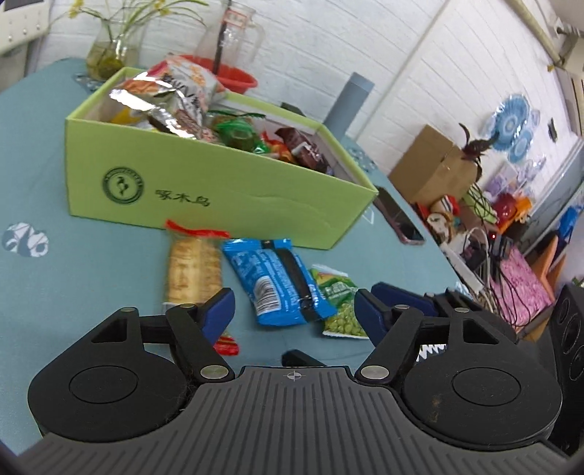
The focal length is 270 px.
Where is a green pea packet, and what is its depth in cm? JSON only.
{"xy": [341, 307], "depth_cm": 22.7}
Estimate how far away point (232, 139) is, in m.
0.255
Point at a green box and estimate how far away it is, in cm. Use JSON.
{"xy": [226, 190], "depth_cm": 21.2}
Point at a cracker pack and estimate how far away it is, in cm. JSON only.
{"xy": [193, 270], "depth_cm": 18.3}
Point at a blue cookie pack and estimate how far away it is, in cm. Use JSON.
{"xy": [274, 281], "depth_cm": 20.9}
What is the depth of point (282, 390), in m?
0.055
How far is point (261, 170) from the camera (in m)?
0.207
